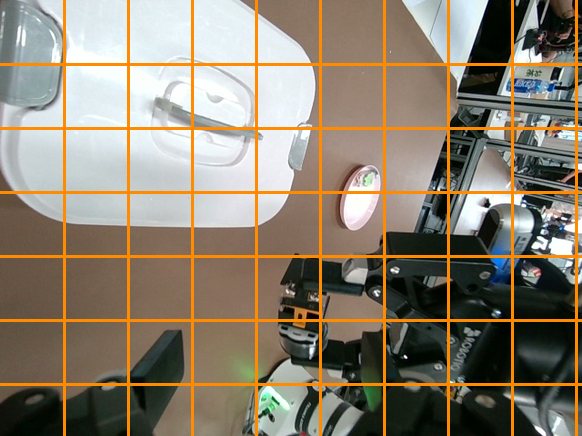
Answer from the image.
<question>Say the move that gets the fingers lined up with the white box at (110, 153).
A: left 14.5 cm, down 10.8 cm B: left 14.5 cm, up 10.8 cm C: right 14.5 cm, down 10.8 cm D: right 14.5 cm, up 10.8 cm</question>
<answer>B</answer>
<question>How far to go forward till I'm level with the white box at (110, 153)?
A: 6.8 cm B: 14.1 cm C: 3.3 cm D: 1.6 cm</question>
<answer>B</answer>
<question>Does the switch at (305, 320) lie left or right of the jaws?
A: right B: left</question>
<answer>A</answer>
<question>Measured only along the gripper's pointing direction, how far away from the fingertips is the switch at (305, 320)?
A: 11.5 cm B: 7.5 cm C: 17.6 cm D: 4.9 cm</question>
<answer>D</answer>
